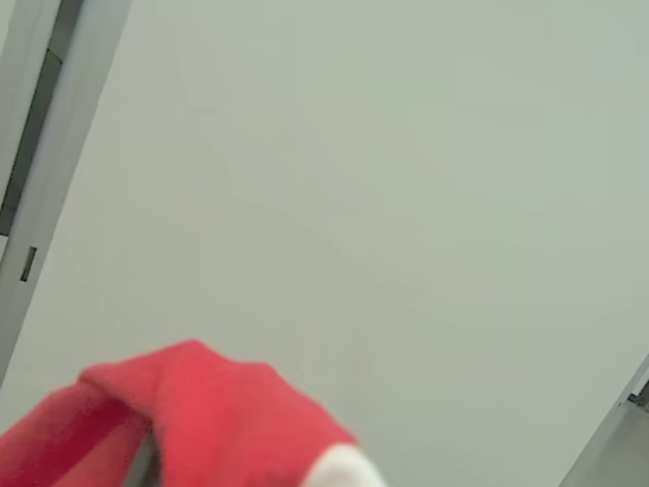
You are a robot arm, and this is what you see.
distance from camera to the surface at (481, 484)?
42.7 in
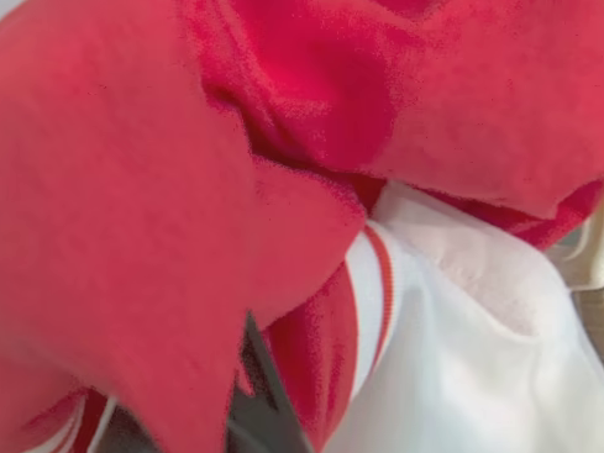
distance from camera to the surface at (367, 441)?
6.2 in
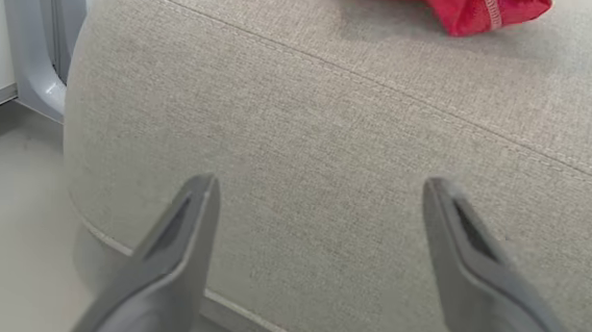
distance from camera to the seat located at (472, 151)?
11.3 in
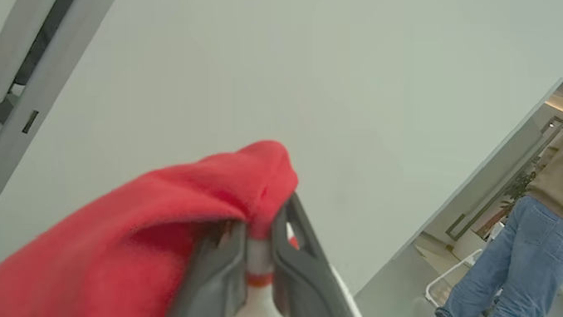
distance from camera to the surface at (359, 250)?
42.1 in
